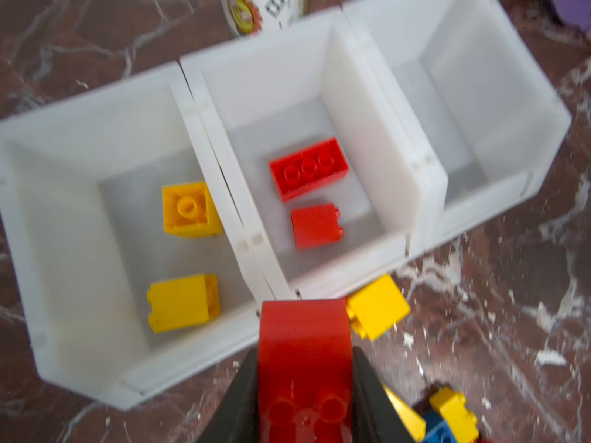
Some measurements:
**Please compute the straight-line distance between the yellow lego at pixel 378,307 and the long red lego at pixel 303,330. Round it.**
roughly 13 cm

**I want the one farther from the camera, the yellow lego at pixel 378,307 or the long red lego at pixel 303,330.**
the yellow lego

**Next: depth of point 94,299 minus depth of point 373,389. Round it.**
roughly 10 cm

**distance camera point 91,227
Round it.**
roughly 20 cm

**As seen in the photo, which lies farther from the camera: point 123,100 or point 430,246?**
point 430,246

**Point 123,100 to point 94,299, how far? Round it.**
roughly 12 cm

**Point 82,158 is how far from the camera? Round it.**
roughly 19 cm

